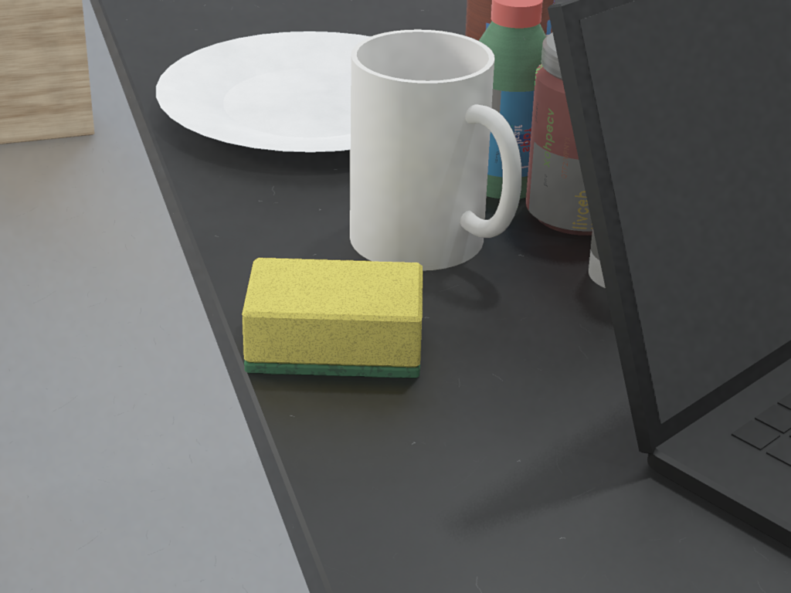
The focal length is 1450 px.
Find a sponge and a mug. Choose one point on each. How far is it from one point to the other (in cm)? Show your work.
Sponge: pixel (333, 318), depth ≈ 71.1 cm
Mug: pixel (426, 149), depth ≈ 78.4 cm
Difference across the image ≈ 10.2 cm
Depth difference = 78.4 - 71.1 = 7.3 cm
Total distance = √(difference across the image² + depth difference²) = √(10.2² + 7.3²) = 12.5 cm
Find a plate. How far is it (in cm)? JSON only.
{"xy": [266, 91], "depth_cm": 102.9}
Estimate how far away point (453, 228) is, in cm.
81.4
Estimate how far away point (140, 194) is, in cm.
295.9
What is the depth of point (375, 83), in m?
0.774
